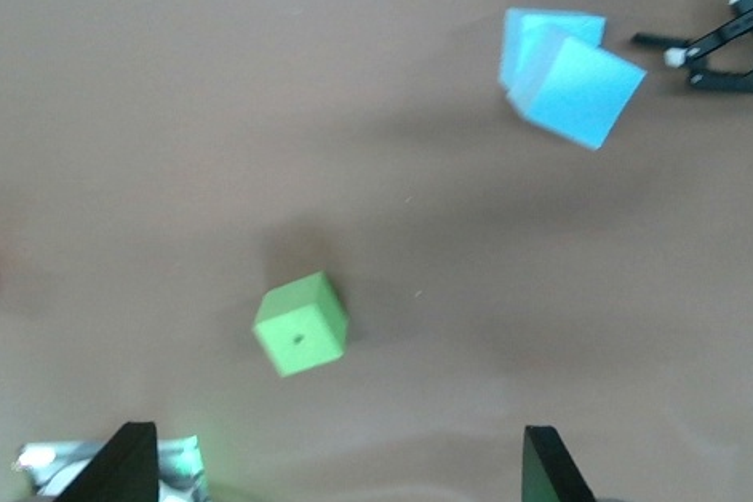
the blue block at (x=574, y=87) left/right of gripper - right
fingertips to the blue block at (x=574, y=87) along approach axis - 25.6 cm
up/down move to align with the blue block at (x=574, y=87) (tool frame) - up 11.8 cm
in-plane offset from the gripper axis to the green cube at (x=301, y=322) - left 6.2 cm / down 7.4 cm
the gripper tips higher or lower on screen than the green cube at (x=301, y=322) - lower
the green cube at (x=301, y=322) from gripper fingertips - 38.9 cm
